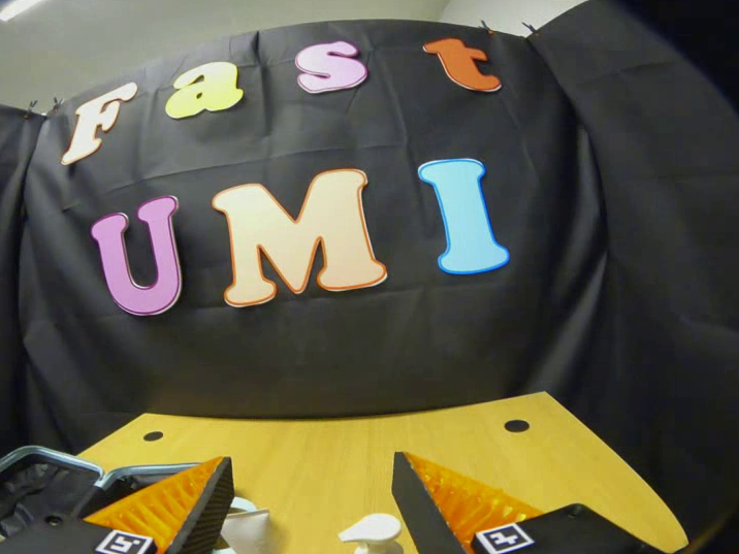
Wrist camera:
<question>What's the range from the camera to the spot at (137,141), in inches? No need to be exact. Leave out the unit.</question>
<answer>27</answer>
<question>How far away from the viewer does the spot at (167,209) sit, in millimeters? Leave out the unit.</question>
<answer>677</answer>
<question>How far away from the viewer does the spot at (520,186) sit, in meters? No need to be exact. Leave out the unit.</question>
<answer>0.75</answer>
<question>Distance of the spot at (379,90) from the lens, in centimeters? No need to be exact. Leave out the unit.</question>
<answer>75</answer>
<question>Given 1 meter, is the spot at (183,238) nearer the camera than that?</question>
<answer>Yes.</answer>
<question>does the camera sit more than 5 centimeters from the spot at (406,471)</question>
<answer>Yes.</answer>
